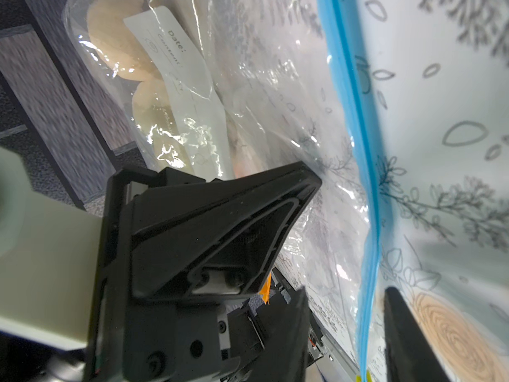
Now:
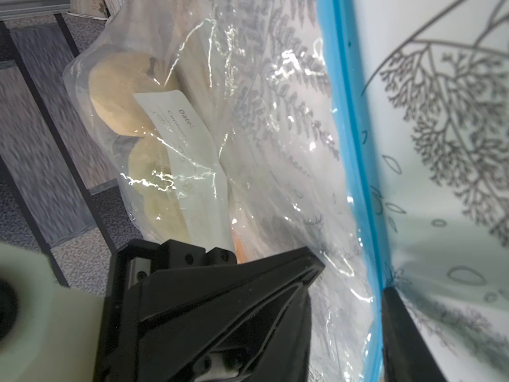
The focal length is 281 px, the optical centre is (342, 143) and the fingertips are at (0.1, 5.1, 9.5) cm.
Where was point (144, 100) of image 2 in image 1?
[135, 25]
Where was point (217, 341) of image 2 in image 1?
[210, 252]
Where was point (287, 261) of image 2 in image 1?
[280, 175]
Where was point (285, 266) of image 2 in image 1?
[278, 179]
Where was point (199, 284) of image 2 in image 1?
[190, 199]
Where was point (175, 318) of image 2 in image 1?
[168, 230]
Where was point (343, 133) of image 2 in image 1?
out of view
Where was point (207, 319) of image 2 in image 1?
[198, 227]
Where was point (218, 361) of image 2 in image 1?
[217, 278]
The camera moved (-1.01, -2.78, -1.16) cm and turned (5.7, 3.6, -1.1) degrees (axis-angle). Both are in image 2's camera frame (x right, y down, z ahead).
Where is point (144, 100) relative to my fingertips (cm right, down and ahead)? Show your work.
In image 1: (135, 25)
Lens distortion: small, but non-square pixels can throw off triangulation
Depth by eye ≈ 20.8 cm
Right of the camera ≈ -14.7 cm
Down from the camera ≈ -3.0 cm
Offset = (right, down, depth) - fingertips = (-14.7, -3.0, 20.8) - (0.1, 5.1, 9.5) = (-14.8, -8.1, 11.3) cm
Would closing now pinch that exact spot? no
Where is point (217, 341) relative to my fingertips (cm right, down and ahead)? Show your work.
In image 1: (210, 252)
Lens distortion: small, but non-square pixels can throw off triangulation
Depth by eye ≈ 12.0 cm
Right of the camera ≈ -5.4 cm
Down from the camera ≈ 7.9 cm
Offset = (right, down, depth) - fingertips = (-5.4, 7.9, 12.0) - (0.1, 5.1, 9.5) = (-5.5, 2.8, 2.5) cm
Would closing now pinch that exact spot? no
